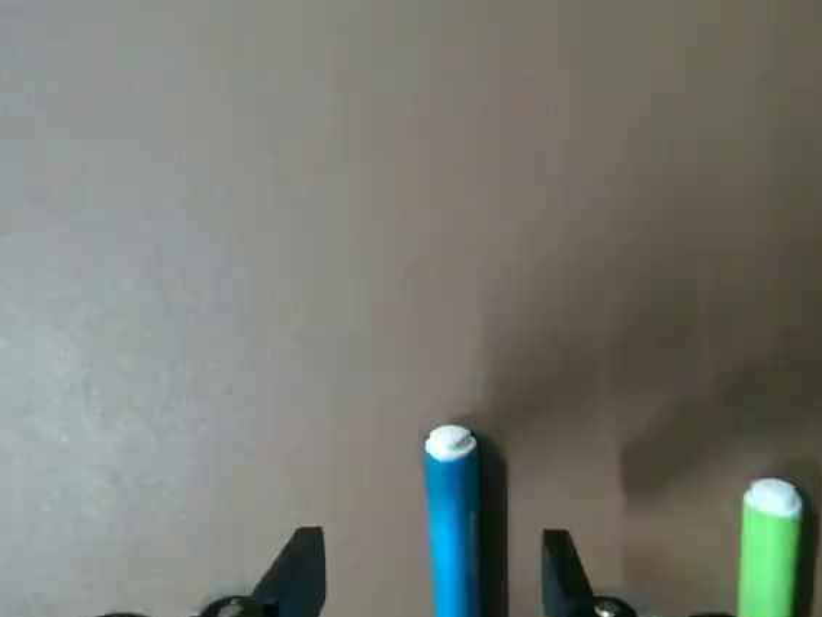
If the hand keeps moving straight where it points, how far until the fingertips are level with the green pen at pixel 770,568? Close to 0.9 cm.
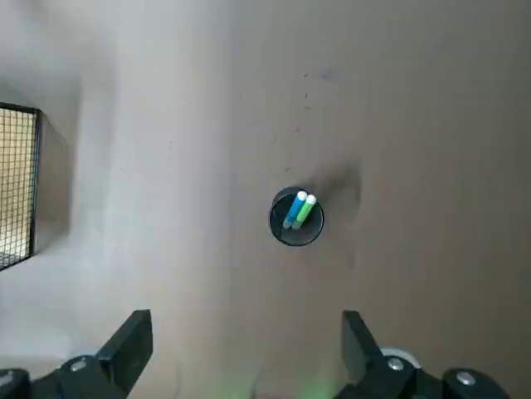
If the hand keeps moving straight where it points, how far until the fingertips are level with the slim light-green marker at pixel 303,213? Close to 37.2 cm.
